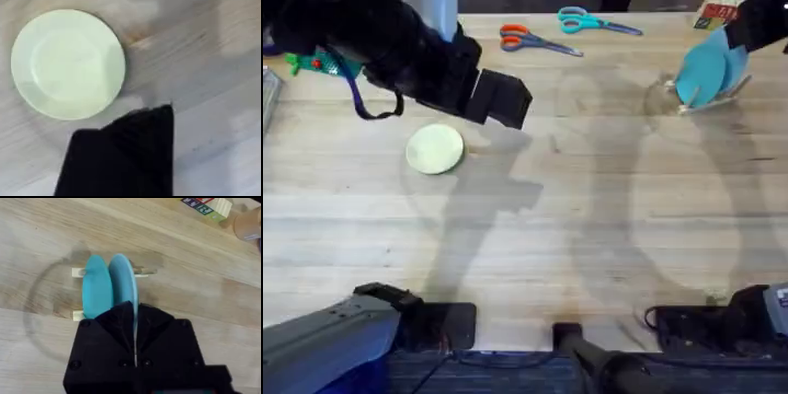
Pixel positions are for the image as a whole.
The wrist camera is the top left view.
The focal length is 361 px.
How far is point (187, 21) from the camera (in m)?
0.39
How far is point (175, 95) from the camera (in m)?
0.40
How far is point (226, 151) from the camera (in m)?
0.42
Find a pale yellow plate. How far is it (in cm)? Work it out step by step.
Pixel: (69, 66)
Endpoints: (10, 64), (125, 64)
Size in the image = 125 - 10 = 115 px
Actual size ~ 11.7 cm
Depth = focal length * actual size / size in the image = 361 * 11.7 / 115 = 36.7 cm
